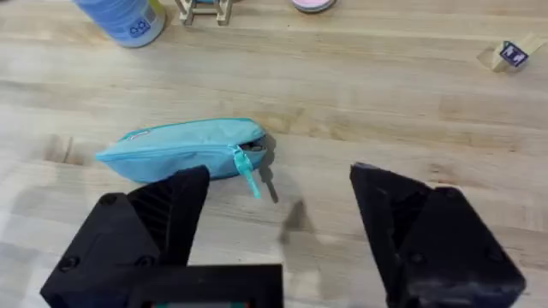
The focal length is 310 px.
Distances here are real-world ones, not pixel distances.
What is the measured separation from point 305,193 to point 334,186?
0.04m

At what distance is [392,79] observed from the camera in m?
0.47

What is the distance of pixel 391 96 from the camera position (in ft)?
1.53

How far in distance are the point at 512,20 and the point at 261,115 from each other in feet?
1.33

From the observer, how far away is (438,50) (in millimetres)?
476

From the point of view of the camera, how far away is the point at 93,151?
0.51 m

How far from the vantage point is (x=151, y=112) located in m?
0.52

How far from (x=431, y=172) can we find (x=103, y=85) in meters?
0.55

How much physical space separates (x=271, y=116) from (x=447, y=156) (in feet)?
0.84

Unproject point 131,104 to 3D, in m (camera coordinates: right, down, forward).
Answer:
(-0.247, -0.075, 0.529)

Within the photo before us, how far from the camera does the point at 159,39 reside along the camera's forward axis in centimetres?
55.9

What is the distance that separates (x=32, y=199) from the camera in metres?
0.51

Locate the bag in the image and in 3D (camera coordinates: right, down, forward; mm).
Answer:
(184,150), at (-115, 1, 387)

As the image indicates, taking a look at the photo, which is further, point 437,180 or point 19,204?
point 19,204

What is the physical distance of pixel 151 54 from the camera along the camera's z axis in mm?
553

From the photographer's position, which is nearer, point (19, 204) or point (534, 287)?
point (534, 287)

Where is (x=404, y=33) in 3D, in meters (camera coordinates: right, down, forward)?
(0.199, -0.182, 0.492)

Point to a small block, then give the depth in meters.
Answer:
(509, 54), 0.411 meters

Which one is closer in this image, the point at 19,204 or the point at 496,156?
the point at 496,156
